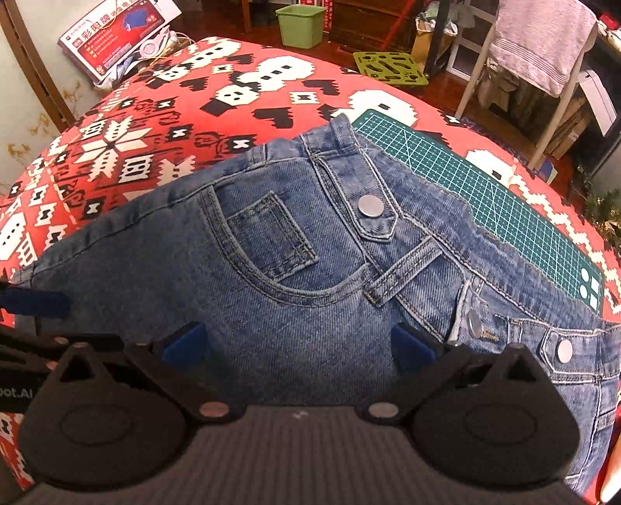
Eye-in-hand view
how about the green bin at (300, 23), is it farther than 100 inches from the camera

no

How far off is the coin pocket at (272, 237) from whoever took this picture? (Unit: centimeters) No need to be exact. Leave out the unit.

17

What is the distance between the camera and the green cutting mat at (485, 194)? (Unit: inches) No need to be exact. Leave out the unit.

8

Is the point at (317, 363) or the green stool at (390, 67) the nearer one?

point at (317, 363)

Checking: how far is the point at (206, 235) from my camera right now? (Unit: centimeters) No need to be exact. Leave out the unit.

17

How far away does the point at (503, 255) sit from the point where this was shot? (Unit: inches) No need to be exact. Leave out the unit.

7

